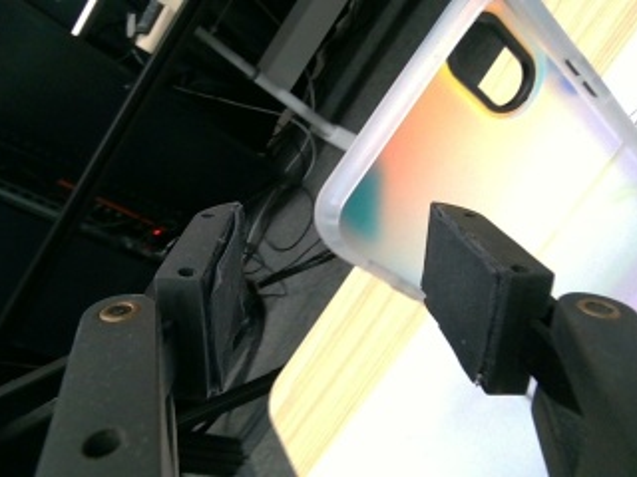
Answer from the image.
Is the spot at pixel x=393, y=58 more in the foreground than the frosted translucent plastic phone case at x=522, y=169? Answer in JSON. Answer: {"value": false}
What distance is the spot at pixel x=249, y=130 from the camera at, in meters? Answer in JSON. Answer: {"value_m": 1.752}
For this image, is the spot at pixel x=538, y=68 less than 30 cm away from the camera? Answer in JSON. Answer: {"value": true}
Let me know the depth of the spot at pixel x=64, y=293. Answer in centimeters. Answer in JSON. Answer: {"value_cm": 108.1}
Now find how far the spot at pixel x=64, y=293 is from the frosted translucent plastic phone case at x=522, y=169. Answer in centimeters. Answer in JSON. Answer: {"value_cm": 119.6}
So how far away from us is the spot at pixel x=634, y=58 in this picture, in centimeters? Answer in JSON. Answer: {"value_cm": 22.0}
